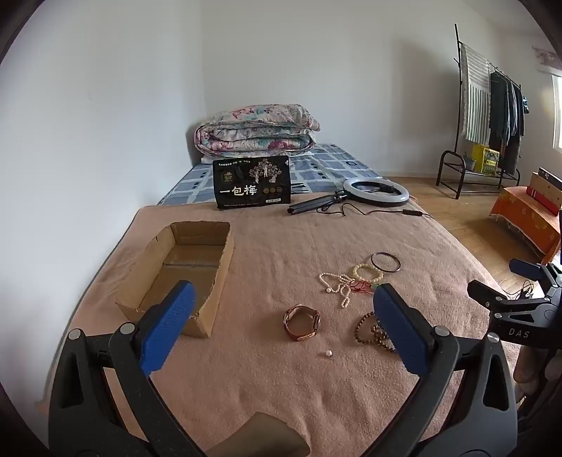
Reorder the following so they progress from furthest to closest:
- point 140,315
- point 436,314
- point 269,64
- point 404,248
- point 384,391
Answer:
1. point 269,64
2. point 404,248
3. point 436,314
4. point 140,315
5. point 384,391

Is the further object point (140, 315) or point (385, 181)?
point (385, 181)

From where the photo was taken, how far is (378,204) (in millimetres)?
661

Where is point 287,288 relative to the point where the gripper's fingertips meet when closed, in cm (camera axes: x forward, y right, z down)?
(25.3, 1.2, 8.8)

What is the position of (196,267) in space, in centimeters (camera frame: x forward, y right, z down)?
(42.9, -18.0, 9.8)

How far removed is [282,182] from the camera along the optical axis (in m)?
0.664

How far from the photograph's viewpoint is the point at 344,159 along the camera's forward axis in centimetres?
126.1

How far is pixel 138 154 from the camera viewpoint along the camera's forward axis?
25.39 inches

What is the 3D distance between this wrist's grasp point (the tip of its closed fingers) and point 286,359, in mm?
207

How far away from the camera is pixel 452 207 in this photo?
1.341 metres

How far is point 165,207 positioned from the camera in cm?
67.9

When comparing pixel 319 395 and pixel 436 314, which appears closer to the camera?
pixel 319 395

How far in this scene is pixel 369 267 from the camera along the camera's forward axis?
0.419 metres

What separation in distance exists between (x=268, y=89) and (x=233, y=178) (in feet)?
4.033

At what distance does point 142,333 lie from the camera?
0.064m

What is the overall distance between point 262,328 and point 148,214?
56.2 cm

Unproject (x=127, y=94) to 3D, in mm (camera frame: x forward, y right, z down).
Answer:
(507, -534, -441)

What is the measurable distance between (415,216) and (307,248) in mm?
386

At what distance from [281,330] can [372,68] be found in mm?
2004

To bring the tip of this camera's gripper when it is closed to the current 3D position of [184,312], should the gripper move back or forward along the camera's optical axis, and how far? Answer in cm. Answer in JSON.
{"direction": "back", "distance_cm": 3.5}

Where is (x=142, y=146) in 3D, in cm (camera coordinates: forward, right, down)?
(66.7, -53.0, -28.8)

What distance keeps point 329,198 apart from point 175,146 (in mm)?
829

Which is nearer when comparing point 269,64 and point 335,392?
point 335,392

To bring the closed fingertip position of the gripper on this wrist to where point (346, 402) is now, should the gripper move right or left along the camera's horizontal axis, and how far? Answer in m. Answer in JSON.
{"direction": "right", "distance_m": 0.083}

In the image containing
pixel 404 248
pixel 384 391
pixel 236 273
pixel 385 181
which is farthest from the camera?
pixel 385 181

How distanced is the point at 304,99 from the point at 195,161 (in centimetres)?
97.9

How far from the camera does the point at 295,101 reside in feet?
5.049
